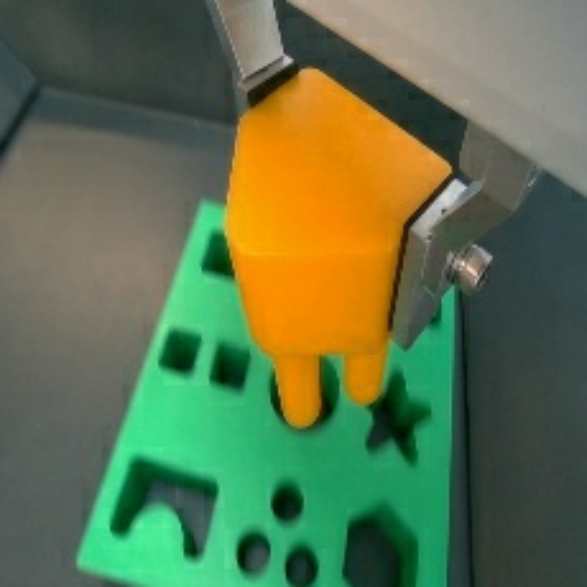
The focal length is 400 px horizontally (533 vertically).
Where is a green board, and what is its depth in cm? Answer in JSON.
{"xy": [335, 534], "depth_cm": 26.1}
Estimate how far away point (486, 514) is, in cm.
30.9
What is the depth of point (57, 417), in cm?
32.2
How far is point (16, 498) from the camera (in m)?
0.297
